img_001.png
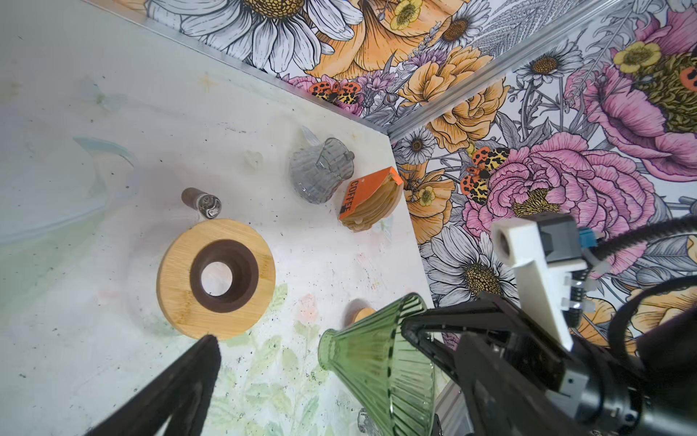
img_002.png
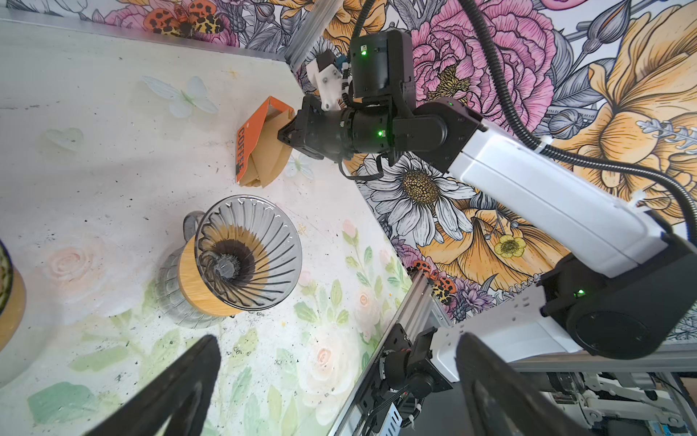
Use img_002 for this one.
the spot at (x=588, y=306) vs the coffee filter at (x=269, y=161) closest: The spot at (x=588, y=306).
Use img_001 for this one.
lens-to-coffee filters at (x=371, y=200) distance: 51.1 cm.
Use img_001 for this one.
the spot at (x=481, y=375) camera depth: 8.2 cm.
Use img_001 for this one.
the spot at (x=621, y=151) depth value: 52.4 cm.
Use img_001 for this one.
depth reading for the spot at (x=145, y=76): 34.0 cm.
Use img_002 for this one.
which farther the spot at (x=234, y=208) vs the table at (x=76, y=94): The table at (x=76, y=94).
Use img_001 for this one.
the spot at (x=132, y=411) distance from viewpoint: 6.2 cm.
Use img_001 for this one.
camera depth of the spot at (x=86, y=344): 23.1 cm.
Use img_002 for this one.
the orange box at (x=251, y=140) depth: 43.3 cm.
